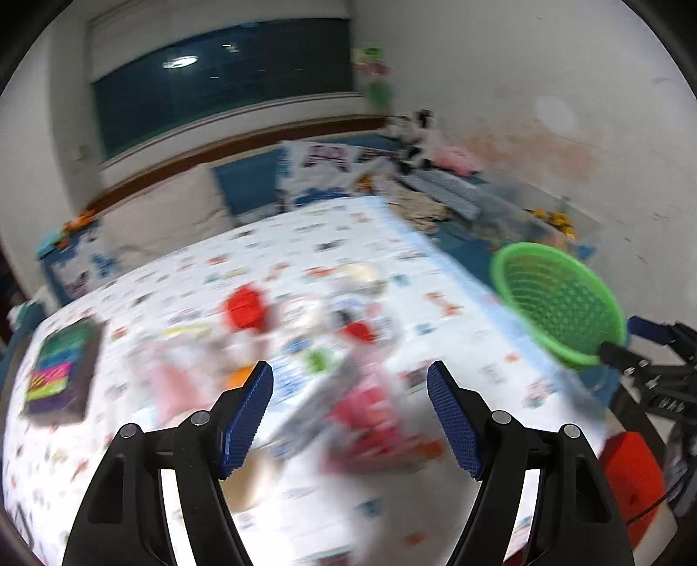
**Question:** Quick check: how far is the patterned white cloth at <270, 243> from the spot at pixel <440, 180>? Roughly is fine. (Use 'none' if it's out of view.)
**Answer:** 38 in

